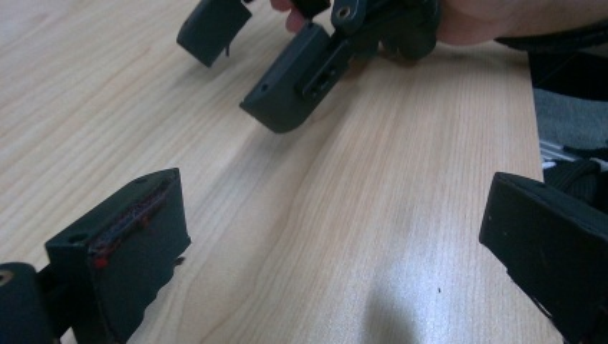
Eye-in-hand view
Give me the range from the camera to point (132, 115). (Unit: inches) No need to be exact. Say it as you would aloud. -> Seven inches
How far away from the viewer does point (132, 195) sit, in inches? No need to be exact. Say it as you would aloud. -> Three inches
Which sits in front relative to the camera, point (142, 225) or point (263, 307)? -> Point (142, 225)
